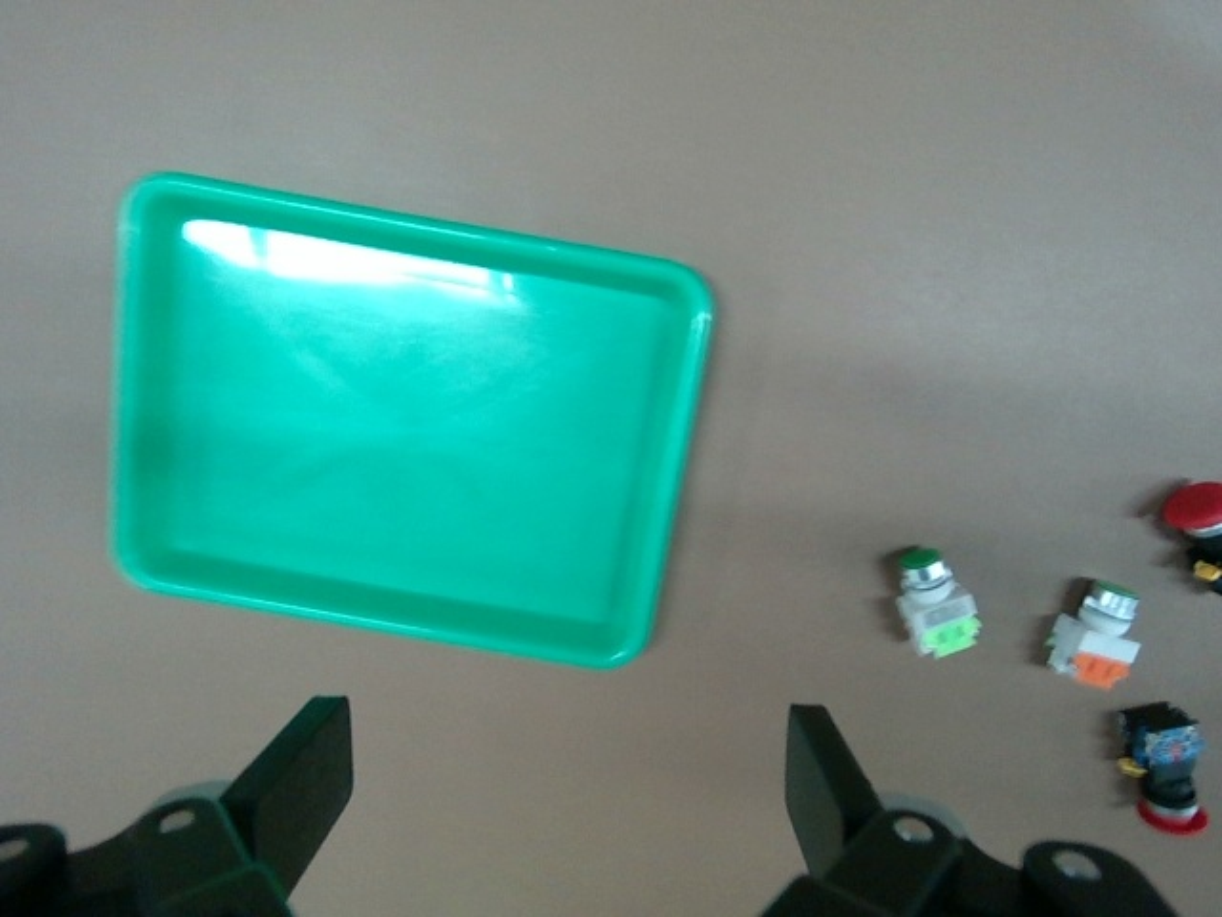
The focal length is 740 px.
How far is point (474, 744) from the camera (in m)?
0.508
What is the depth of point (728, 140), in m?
0.425
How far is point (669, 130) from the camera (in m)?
0.424
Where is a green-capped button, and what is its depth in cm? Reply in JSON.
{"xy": [934, 610], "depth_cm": 45.8}
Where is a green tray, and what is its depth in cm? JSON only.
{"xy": [384, 621], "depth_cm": 46.5}
